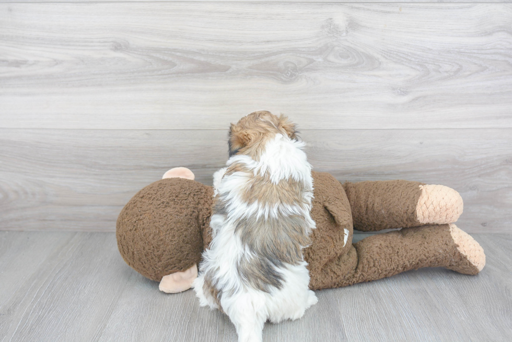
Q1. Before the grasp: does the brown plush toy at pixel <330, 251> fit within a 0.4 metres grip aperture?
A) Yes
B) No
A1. A)

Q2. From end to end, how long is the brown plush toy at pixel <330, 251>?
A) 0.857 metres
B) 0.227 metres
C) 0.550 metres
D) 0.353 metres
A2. C)

